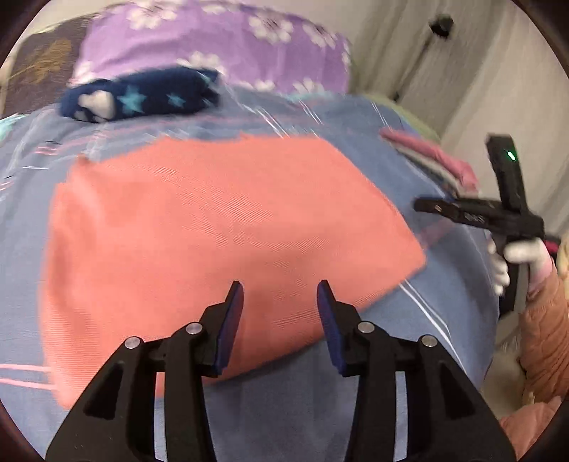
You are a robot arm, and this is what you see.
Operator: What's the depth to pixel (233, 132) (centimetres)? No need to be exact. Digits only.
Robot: 31
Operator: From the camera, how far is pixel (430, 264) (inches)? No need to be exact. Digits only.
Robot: 9
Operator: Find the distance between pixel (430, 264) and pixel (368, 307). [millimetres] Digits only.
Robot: 142
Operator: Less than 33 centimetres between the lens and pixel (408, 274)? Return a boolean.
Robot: true
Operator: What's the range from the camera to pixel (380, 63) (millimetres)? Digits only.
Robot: 1050
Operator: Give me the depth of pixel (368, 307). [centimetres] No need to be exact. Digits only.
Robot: 17
